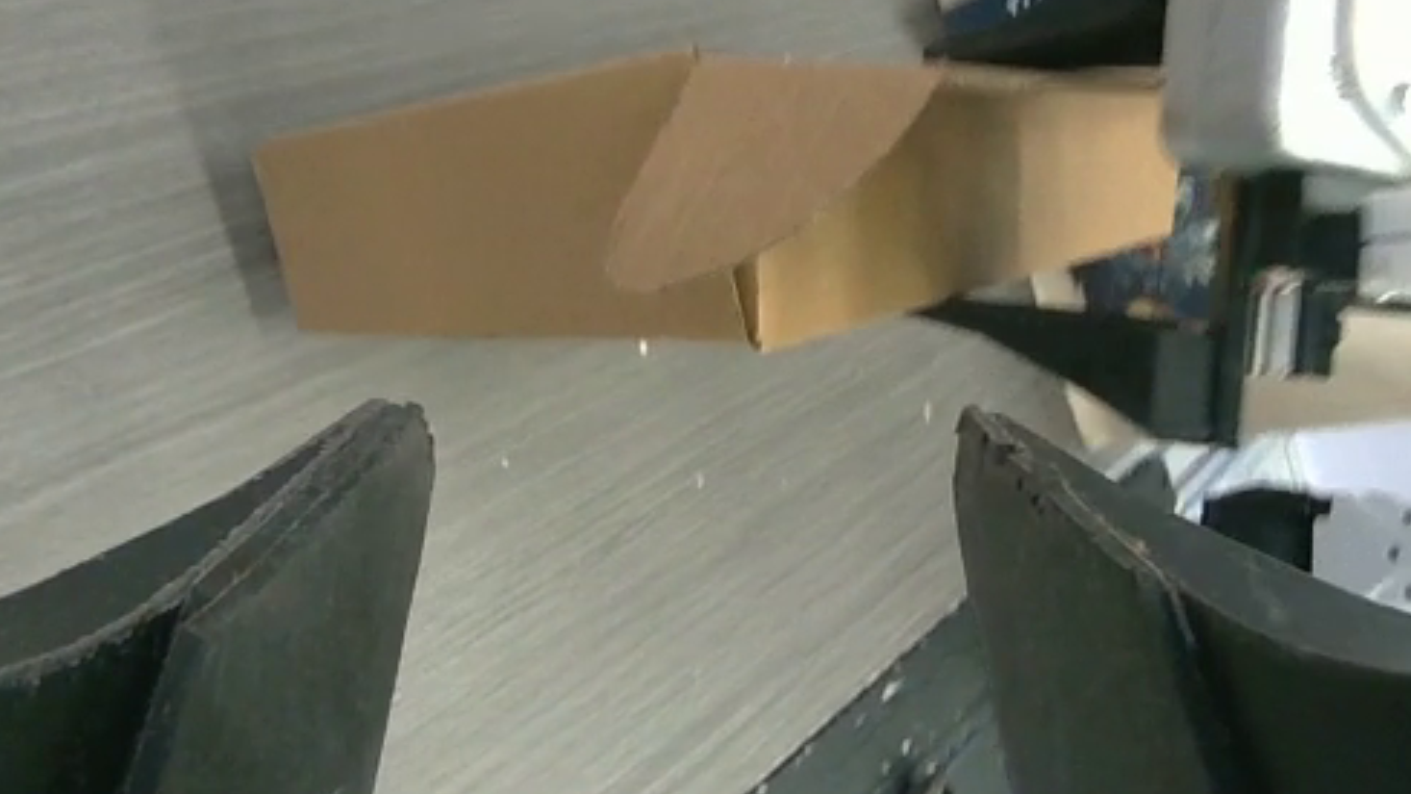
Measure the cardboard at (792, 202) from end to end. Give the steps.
True span ~ 30.4 cm
Endpoints: (260, 183), (1171, 217)
Apparent span = sqrt((1171 - 260)**2 + (217 - 183)**2) = 912 px
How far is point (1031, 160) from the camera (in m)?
0.329
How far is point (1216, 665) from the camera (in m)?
0.074
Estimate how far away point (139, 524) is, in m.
0.336
